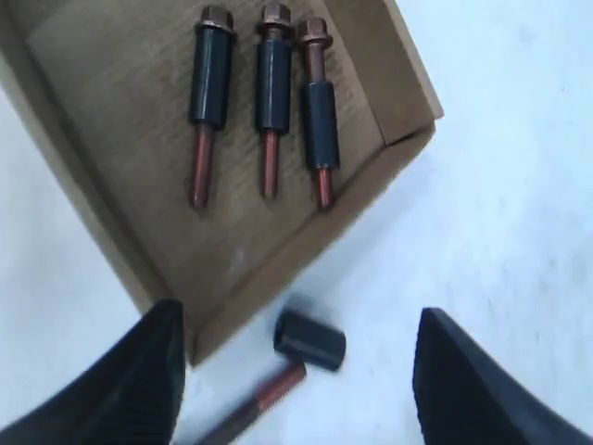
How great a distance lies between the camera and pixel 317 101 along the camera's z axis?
209mm

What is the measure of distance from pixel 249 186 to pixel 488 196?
12.5 centimetres

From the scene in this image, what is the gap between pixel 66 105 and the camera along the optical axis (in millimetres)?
188

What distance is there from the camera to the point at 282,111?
205 millimetres

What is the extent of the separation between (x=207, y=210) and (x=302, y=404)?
0.325ft

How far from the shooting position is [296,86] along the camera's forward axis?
0.710ft

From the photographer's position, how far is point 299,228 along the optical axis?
214 mm

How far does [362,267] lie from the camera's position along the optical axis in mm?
220

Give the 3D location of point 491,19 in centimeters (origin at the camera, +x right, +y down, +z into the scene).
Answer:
(10.2, -9.6, 24.1)

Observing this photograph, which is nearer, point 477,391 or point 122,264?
point 477,391

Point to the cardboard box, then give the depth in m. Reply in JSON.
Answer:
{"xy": [103, 111], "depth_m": 0.191}

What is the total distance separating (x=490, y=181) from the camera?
0.786ft

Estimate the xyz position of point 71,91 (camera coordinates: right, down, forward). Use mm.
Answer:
(-90, -45, 184)

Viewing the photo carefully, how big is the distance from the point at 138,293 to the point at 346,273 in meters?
0.096

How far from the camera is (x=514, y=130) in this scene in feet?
0.799

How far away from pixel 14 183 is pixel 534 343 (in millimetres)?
259

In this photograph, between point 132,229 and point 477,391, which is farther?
point 132,229
